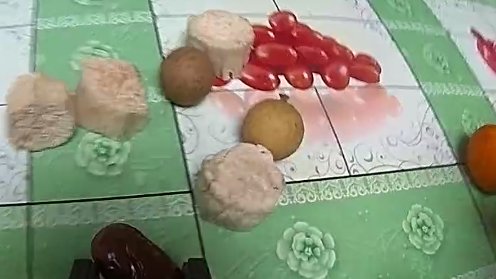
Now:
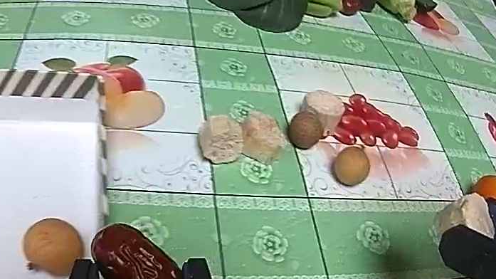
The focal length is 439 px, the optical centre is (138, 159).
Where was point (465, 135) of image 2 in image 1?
[448, 61]
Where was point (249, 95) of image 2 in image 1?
[106, 31]
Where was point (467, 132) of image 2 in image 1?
[451, 56]
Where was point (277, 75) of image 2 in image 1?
out of view
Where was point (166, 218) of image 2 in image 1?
out of view
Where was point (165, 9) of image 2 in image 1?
out of view
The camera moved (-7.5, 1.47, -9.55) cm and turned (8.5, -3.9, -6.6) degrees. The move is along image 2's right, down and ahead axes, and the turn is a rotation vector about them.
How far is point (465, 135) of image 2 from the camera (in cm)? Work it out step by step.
In image 1: (448, 61)
Lens distortion: too large to triangulate
Depth ≈ 29.8 cm
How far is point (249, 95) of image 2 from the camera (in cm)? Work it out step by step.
In image 1: (106, 31)
Lens distortion: small
Corrected for the turn = (106, 31) rotated by (-8.5, 3.9, 6.6) degrees = (147, 98)
Disparity in x = 147 - 249 = -102 px
Pixels from centre = 147 - 138 = 9 px
Depth = (focal length * move right - pixels from centre * move ahead) / disparity = (439 * (-7.5) - 9 * (-9.55)) / (-102) = (-3292.5 - (-85.95)) / (-102) = -3206.55 / (-102) = 31.4 cm
